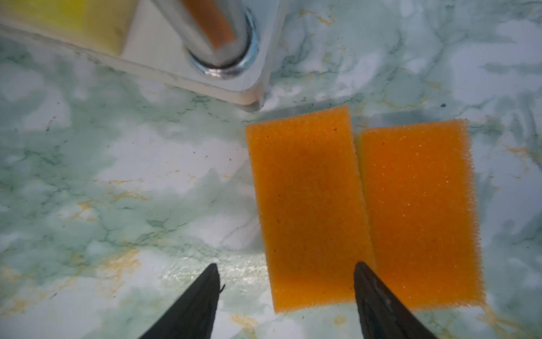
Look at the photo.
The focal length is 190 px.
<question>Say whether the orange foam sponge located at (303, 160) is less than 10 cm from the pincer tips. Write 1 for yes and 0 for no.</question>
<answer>1</answer>
